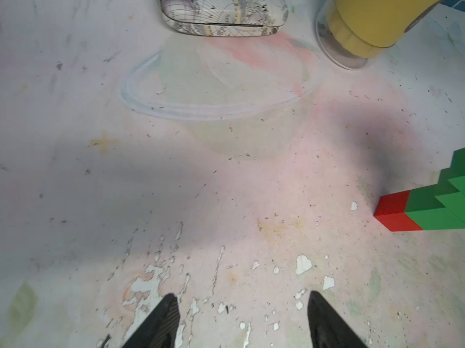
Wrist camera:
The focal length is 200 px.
Measured against the claw, the red building block @ (390, 215) lies right.
Along the tool axis, the red building block @ (390, 215) sits beyond the tool tip by 13.7 centimeters.
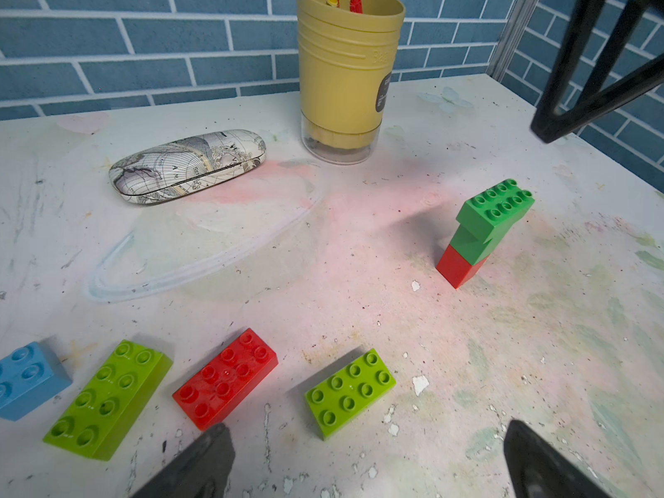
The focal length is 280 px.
Measured against the claw, the lime brick @ (351, 389) lies left.
Along the tool axis, the lego @ (94, 424) sits beyond the tool tip by 5.1 centimeters.
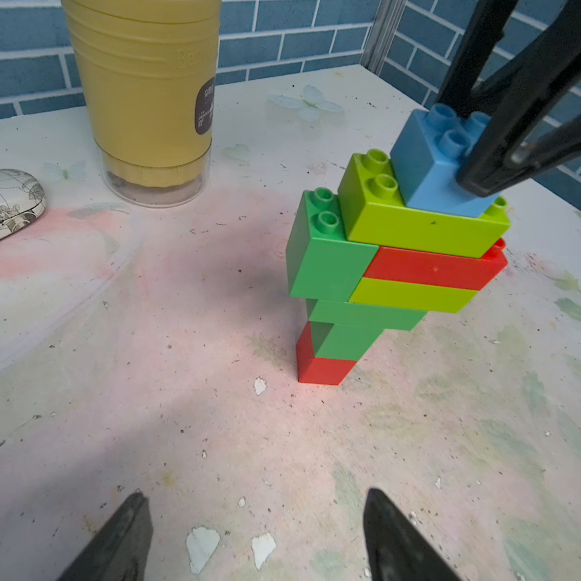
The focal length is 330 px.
Measured against the claw, the yellow cup lies left.
Along the tool axis, the red building block @ (320, 370) sits beyond the tool tip by 13.0 centimeters.
